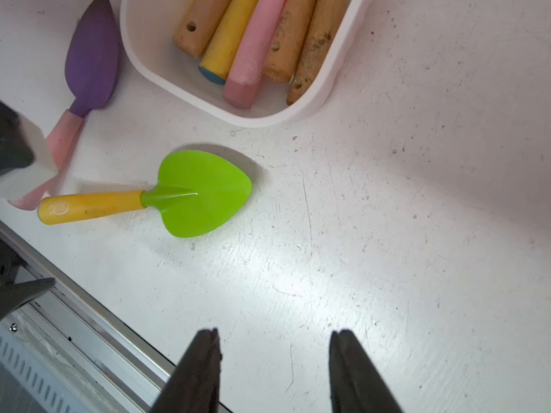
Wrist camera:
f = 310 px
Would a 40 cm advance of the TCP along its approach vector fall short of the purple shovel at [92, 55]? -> no
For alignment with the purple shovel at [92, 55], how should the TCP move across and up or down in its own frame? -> It's 18.9 cm left and 5.0 cm up in the gripper's frame.
